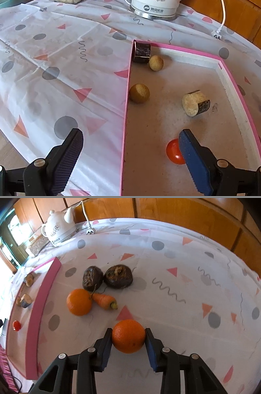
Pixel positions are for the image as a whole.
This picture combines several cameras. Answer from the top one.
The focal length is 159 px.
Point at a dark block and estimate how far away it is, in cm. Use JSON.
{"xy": [142, 52], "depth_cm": 24.8}
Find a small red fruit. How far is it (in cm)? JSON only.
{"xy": [173, 152], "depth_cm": 15.3}
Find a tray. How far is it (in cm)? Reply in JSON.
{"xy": [226, 97], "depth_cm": 24.7}
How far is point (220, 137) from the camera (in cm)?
19.1
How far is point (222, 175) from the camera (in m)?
0.060
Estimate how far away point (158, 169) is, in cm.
15.5
